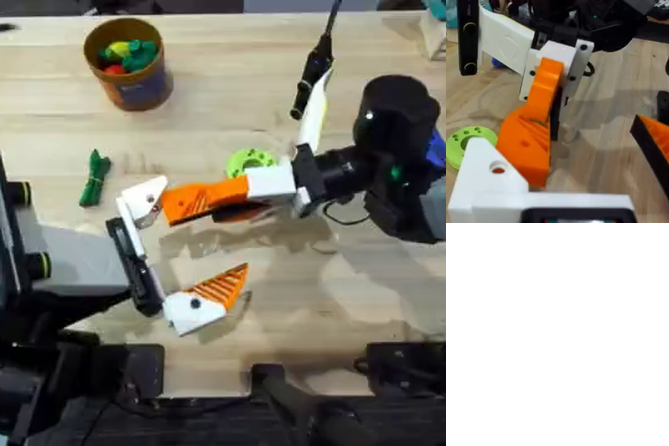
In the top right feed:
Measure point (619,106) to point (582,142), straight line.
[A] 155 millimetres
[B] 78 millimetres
[A]
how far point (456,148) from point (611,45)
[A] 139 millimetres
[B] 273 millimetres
[B]
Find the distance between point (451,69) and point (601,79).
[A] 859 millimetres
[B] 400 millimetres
[B]
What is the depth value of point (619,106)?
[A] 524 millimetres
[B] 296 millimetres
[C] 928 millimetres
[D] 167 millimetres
[A]
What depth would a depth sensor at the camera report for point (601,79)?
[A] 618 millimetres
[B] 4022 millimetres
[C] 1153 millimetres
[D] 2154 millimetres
[A]
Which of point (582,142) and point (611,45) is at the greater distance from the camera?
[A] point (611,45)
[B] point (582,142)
[B]
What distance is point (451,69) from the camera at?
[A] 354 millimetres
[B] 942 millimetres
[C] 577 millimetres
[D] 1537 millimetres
[C]
